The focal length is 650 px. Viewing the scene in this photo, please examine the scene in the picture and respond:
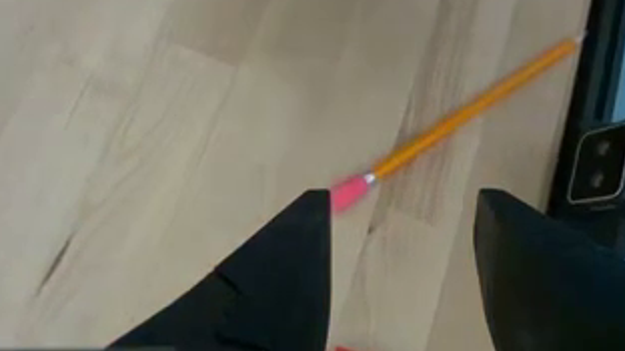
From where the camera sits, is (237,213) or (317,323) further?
(237,213)

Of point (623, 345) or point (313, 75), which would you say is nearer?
point (623, 345)

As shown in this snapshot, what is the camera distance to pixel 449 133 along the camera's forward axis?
364 millimetres

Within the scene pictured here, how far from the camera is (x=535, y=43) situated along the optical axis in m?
0.389

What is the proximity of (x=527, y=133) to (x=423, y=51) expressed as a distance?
7.8cm

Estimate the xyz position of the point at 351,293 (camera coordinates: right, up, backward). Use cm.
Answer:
(2.0, -5.9, -33.8)

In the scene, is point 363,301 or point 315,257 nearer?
point 315,257

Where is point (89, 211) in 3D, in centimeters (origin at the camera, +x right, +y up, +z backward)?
(-10.7, -1.7, -32.1)

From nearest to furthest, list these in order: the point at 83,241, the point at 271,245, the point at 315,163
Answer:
the point at 271,245 → the point at 83,241 → the point at 315,163

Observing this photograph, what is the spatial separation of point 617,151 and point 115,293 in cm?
26.1

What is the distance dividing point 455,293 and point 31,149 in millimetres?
227

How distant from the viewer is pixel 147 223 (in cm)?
32.5

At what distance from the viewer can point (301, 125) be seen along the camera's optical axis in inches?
13.75

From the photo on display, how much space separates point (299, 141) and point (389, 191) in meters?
0.056

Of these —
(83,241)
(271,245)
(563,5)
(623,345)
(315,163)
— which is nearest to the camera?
(623,345)

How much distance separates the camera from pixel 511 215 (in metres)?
0.094

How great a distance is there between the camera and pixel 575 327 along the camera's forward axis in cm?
6.7

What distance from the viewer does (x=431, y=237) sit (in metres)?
0.352

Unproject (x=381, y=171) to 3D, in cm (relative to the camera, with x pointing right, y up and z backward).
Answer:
(3.7, 0.3, -34.8)

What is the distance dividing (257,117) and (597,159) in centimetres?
18.4

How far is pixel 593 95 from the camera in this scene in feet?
1.272

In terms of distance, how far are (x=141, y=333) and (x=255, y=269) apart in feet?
0.053

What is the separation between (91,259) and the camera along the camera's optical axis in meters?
0.317
